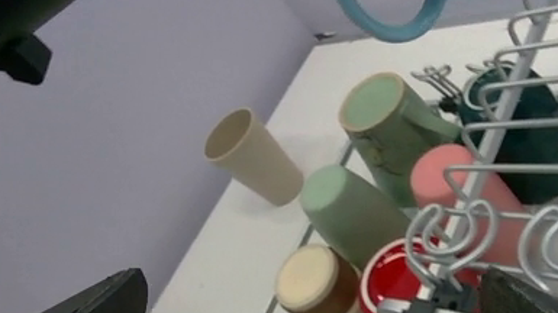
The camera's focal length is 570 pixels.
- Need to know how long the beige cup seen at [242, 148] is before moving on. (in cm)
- Maybe 14.1 centimetres.
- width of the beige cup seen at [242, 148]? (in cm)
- I'd estimate 7.4 centimetres.
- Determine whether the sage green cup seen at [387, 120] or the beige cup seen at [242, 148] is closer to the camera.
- The sage green cup, by the look of it.
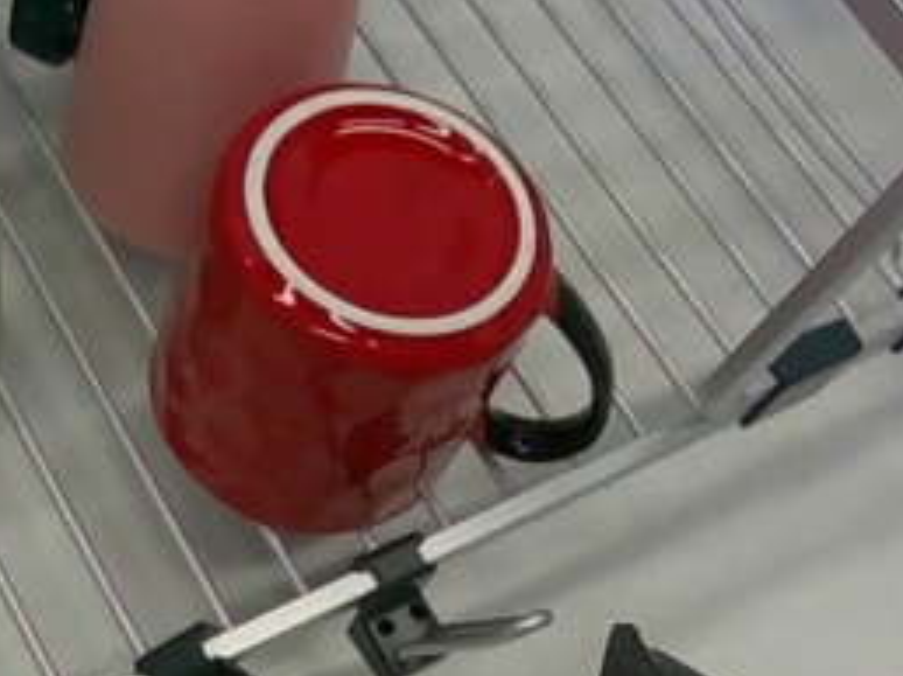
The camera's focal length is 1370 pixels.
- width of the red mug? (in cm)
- I'd estimate 10.5 centimetres.
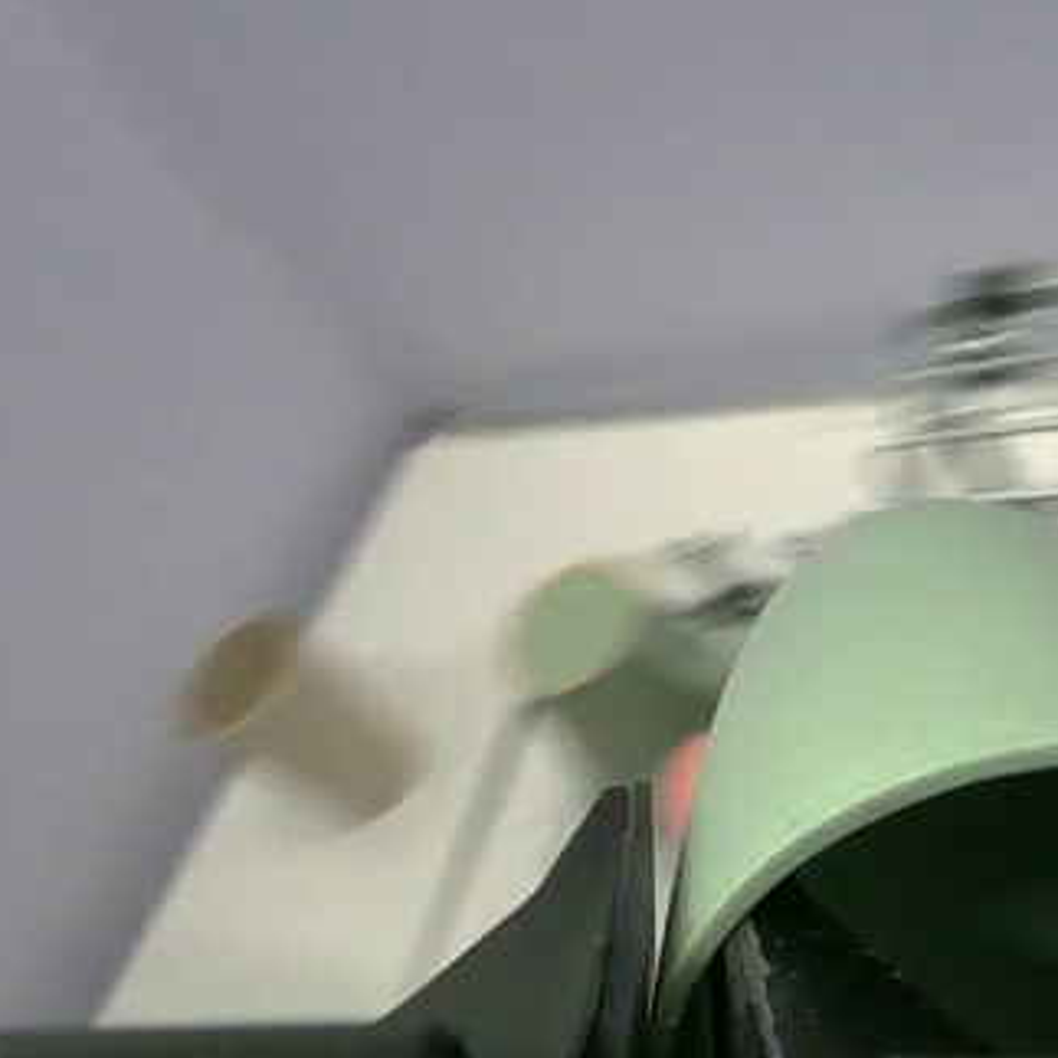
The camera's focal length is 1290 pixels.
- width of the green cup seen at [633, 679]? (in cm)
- I'd estimate 9.6 centimetres.
